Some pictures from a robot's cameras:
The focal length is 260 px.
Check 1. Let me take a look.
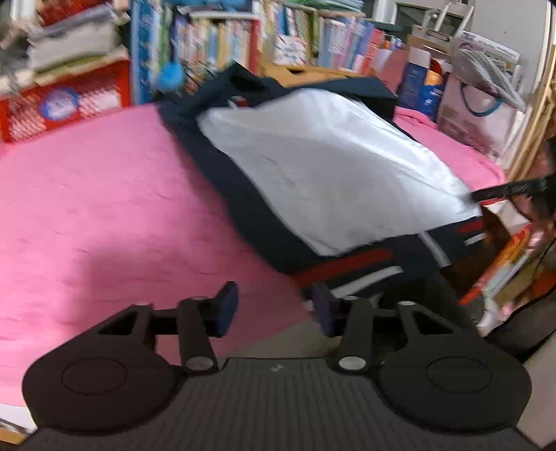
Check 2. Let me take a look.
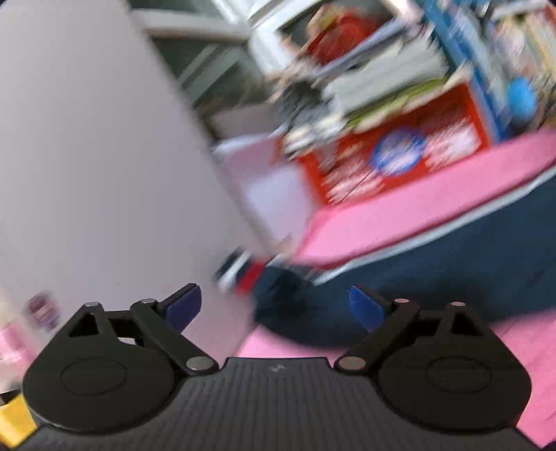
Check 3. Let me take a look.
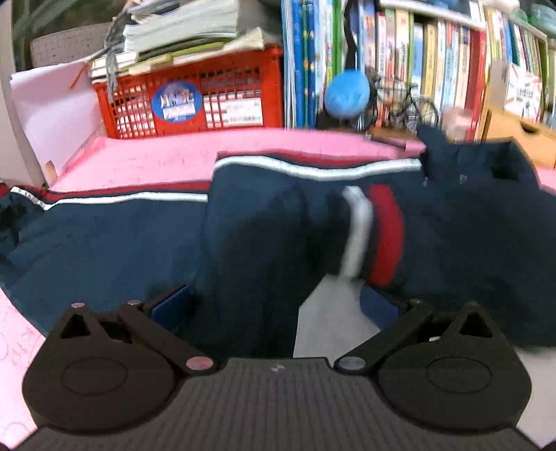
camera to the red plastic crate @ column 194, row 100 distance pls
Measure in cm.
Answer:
37.8
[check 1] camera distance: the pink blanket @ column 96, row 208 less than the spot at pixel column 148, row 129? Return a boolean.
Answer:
True
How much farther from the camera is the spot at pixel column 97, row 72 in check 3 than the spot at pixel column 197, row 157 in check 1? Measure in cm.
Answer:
4.7
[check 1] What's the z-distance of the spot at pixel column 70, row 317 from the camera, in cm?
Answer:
13.1
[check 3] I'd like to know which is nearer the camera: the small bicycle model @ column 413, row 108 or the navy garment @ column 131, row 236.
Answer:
navy garment
